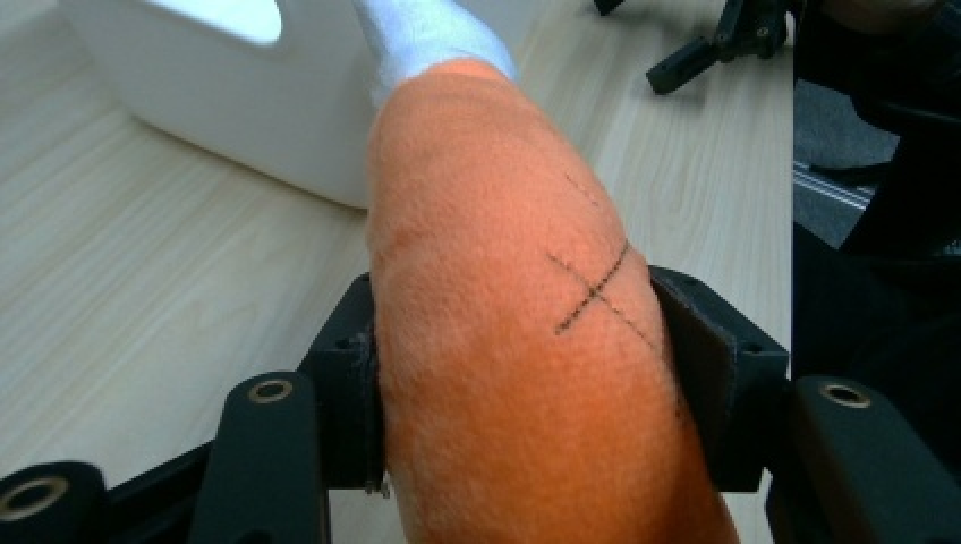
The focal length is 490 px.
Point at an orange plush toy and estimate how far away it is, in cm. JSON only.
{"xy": [545, 447], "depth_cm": 6.1}
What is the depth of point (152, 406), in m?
0.181
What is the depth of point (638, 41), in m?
0.369
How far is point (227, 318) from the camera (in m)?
0.204
